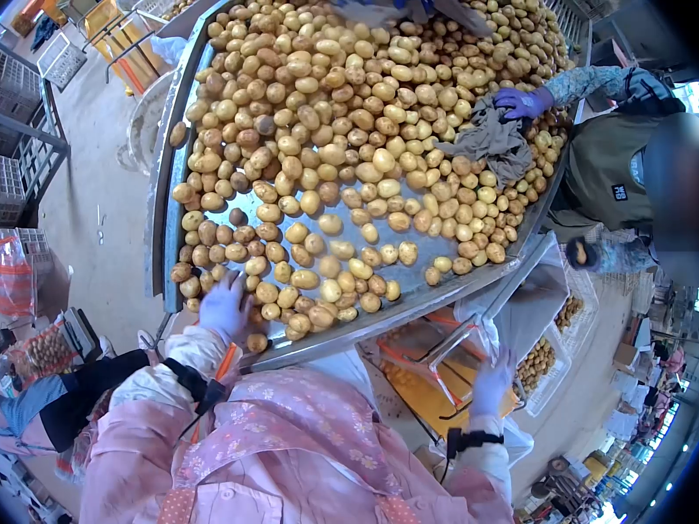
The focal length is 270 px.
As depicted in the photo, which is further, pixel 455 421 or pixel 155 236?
pixel 455 421

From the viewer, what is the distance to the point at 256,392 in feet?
1.214

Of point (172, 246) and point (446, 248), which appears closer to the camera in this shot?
point (172, 246)

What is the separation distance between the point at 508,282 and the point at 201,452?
857 mm

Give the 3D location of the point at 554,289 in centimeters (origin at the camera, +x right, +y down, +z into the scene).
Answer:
(80.4, 11.0, 82.2)

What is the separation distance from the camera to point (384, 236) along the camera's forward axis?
0.575 m

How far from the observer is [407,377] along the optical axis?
1318 mm

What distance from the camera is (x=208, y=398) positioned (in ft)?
1.162

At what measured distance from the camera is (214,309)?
434mm

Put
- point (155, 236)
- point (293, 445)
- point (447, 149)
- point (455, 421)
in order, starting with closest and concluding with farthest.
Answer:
point (293, 445) → point (155, 236) → point (447, 149) → point (455, 421)

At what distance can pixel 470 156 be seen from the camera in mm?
532

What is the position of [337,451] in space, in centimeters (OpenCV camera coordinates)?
(-0.9, 20.0, 23.2)

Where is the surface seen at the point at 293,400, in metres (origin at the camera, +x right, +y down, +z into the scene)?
(-0.074, 0.190, 0.326)

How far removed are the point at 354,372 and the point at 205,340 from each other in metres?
0.311

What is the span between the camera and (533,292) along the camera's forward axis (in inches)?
35.78

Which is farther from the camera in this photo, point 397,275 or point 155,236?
point 397,275

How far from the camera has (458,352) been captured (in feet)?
4.282

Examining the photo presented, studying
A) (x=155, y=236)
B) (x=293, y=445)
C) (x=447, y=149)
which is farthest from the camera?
(x=447, y=149)

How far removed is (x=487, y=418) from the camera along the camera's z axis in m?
0.405

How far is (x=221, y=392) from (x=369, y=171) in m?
0.495

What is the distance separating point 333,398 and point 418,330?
1.129 m

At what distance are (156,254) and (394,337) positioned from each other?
1.075 m

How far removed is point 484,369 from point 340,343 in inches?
12.34
